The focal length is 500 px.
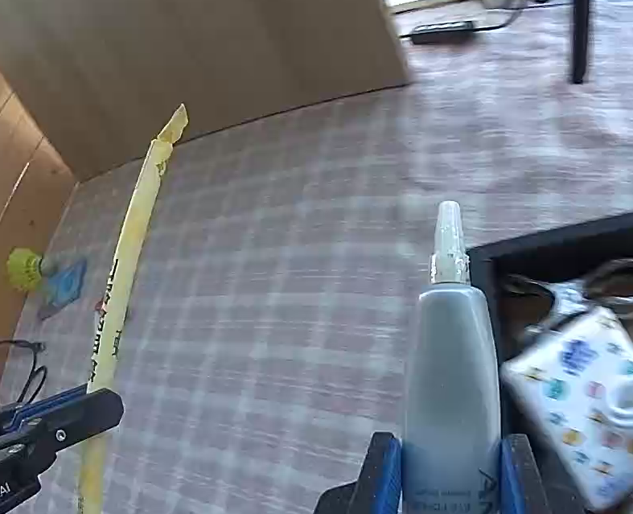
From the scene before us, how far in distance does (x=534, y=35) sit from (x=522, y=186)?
0.176 meters

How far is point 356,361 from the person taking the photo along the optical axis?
0.303m

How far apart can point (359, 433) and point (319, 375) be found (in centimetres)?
5.0

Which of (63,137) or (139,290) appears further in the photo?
(63,137)

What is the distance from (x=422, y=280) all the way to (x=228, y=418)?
0.166 m

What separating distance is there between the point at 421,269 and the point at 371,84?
0.206 metres

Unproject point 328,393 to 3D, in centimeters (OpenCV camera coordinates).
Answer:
(0.6, 8.4, 30.2)

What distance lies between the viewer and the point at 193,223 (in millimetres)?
475

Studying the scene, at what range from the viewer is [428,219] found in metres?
0.328

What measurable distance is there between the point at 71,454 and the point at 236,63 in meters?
0.406

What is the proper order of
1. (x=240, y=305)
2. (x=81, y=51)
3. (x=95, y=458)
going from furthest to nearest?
(x=81, y=51)
(x=240, y=305)
(x=95, y=458)

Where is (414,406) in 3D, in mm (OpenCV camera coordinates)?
(23, 37, 116)

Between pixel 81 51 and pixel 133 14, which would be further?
pixel 81 51

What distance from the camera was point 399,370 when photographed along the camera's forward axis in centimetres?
28.4

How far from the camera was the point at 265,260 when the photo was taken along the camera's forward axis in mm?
393

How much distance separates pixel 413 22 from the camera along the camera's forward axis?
0.472 m

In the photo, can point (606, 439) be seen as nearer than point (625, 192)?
Yes

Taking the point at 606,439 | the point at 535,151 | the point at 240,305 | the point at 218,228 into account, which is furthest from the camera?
the point at 218,228

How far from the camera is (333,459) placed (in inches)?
10.97

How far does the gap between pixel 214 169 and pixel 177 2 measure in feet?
0.582

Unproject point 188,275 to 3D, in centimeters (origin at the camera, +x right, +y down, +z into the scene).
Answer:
(-11.6, 1.4, 43.8)

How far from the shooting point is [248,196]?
1.470 ft

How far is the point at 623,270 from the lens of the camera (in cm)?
21.9
